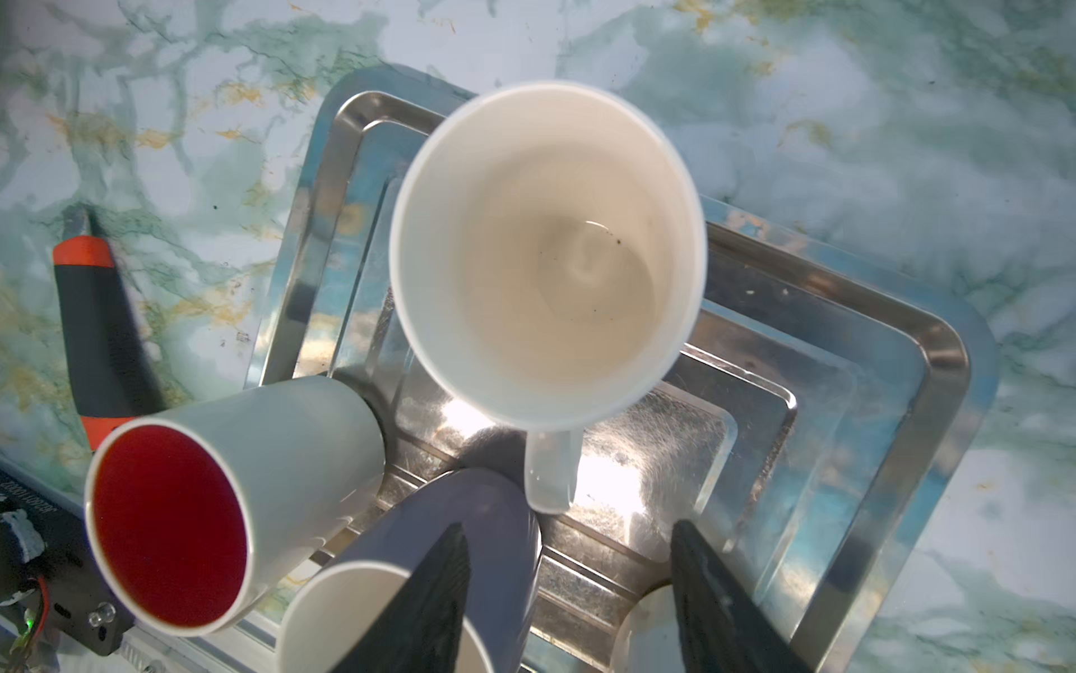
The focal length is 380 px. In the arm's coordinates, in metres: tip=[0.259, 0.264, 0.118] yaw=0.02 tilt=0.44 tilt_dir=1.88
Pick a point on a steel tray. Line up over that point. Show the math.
Steel tray: at (902, 373)
Spot straight below the gripper: (587, 421)
Gap right in the picture ≈ 0.148 m
Gap up in the picture ≈ 0.028 m
Picture right, in the arm's axes = (cos(yaw), sin(yaw)) = (cos(0.02), sin(0.02)) = (1.000, 0.020)
Picture up, in the arm's axes = (-sin(yaw), cos(yaw)) = (-0.020, 1.000)
Move = gap right · picture right + gap up · picture up = 0.148 · (1.000, 0.020) + 0.028 · (-0.020, 1.000) = (0.147, 0.031) m
Goal = tip + move = (0.259, 0.264) + (0.147, 0.031) = (0.406, 0.295) m
Length of the move = √(0.147² + 0.031²) = 0.150 m
Lined up before moving (within 0.02 m)? 0.150 ≥ 0.02, so no
